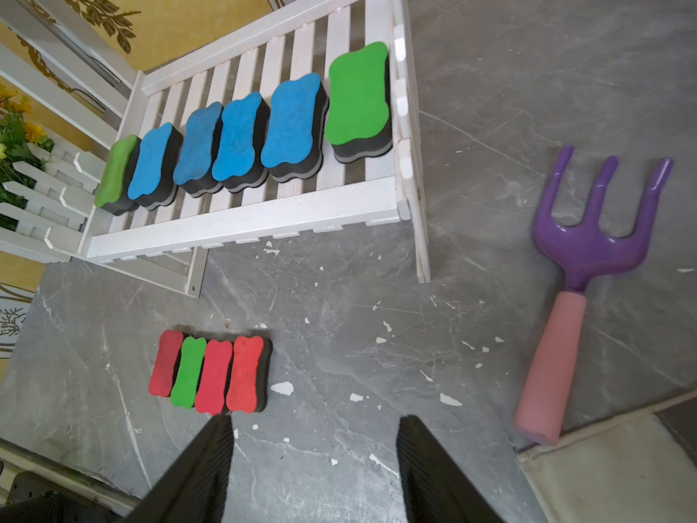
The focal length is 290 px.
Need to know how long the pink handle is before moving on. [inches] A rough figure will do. About 4 inches.
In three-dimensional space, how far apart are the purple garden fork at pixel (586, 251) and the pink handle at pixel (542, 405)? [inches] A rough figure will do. About 5 inches.
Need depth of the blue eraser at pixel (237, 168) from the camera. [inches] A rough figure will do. About 8 inches.
